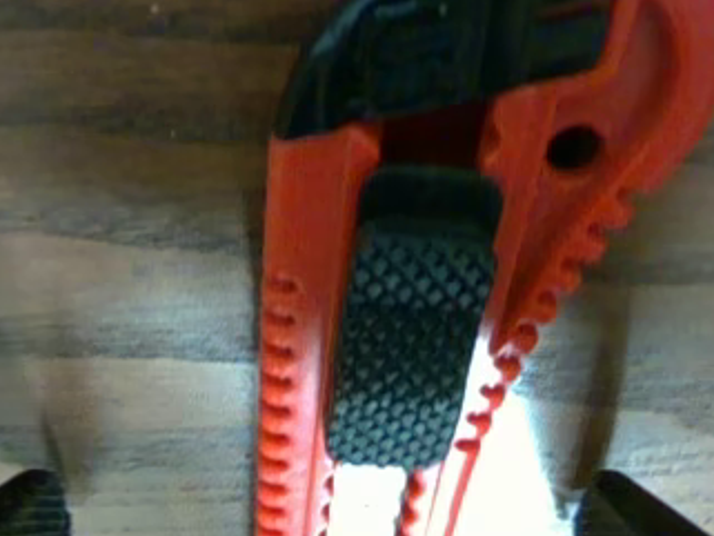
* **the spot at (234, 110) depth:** 70 mm
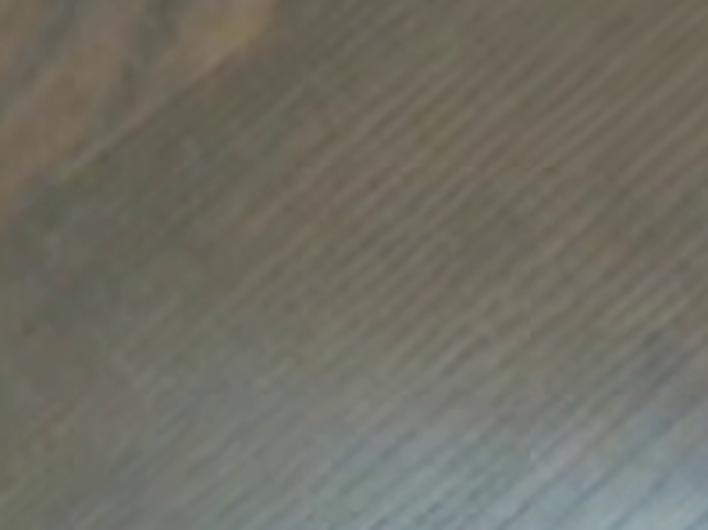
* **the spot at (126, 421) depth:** 284 mm
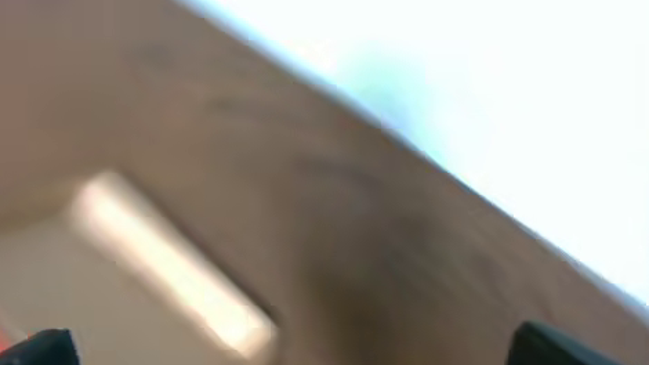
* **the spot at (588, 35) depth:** 353 mm
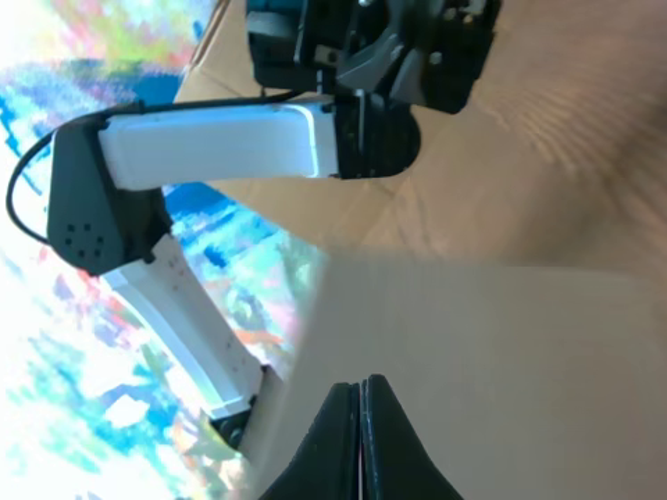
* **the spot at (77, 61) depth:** 928 mm
